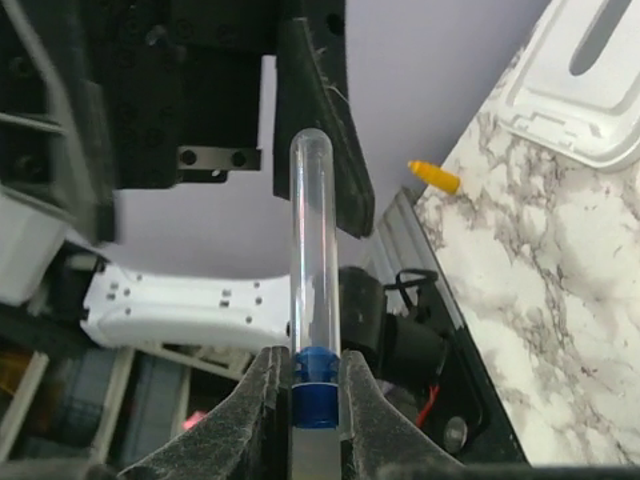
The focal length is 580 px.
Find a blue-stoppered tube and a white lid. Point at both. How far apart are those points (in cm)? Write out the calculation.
Blue-stoppered tube: pixel (314, 279), depth ≈ 14.6 cm
White lid: pixel (636, 22), depth ≈ 44.0 cm
Gap across the image ≈ 30.9 cm
Depth gap = 44.0 - 14.6 = 29.4 cm
Straight-line distance = sqrt(gap across the image^2 + depth gap^2) = sqrt(30.9^2 + 29.4^2) = 42.7 cm
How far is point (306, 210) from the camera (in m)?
0.15
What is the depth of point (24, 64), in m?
0.17
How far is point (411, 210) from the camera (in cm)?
72.9
